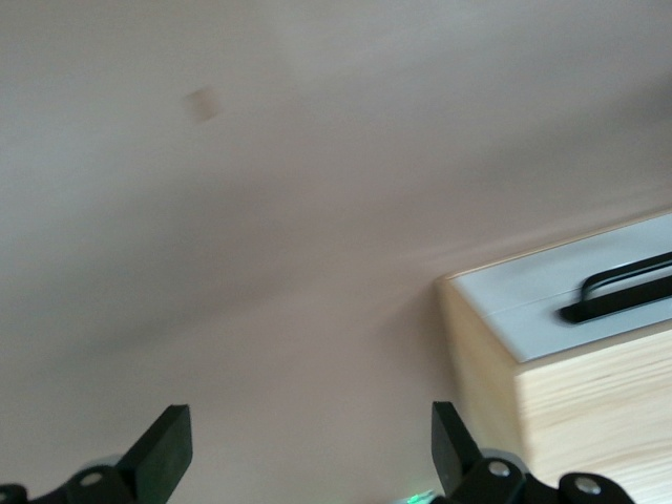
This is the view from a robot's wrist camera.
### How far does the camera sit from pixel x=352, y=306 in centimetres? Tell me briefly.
The camera sees pixel x=352, y=306 at a depth of 52.6cm.

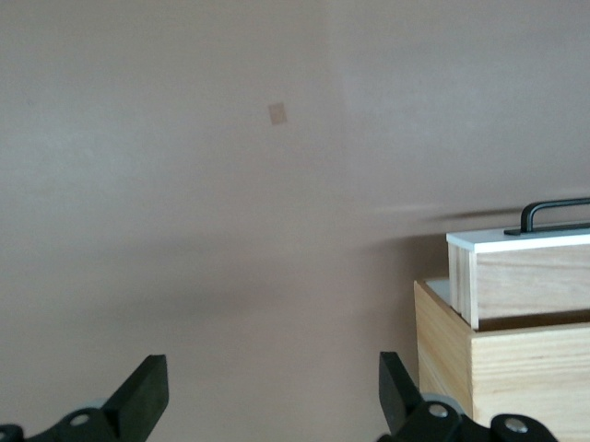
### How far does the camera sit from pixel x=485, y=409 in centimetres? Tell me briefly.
The camera sees pixel x=485, y=409 at a depth of 37.9cm.

